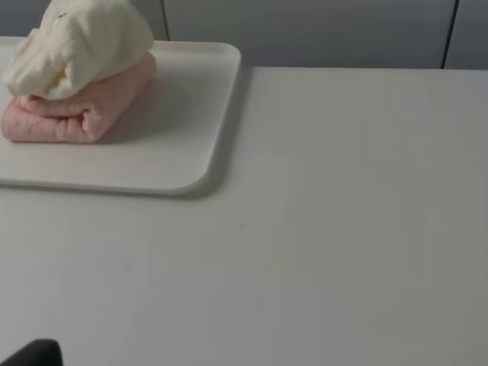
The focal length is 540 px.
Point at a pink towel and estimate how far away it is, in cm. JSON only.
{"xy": [80, 118], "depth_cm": 57.7}
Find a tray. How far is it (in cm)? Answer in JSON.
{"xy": [159, 151], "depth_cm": 55.5}
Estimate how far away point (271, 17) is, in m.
0.71
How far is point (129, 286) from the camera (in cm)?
44.2
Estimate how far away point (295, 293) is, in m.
0.43
